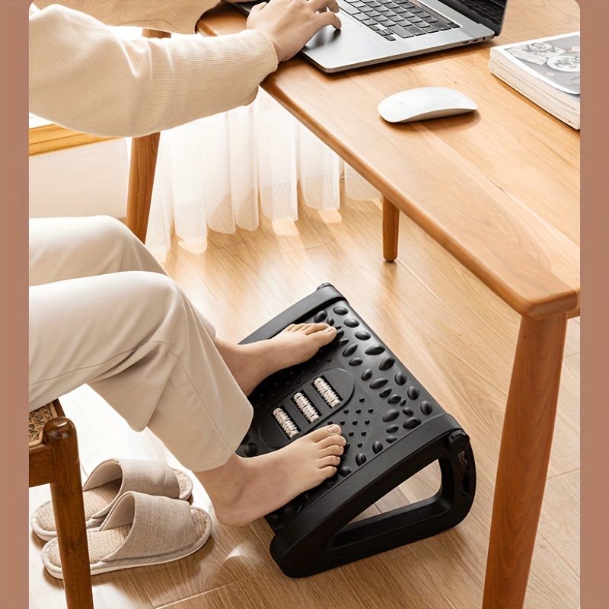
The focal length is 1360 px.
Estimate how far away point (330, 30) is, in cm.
190.9
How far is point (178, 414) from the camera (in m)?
1.736
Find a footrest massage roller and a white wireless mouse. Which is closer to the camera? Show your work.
Footrest massage roller: pixel (371, 445), depth ≈ 192.8 cm
White wireless mouse: pixel (425, 104), depth ≈ 169.6 cm
Comparison: 169.6 < 192.8
Closer to the camera: white wireless mouse
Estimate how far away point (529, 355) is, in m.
1.494
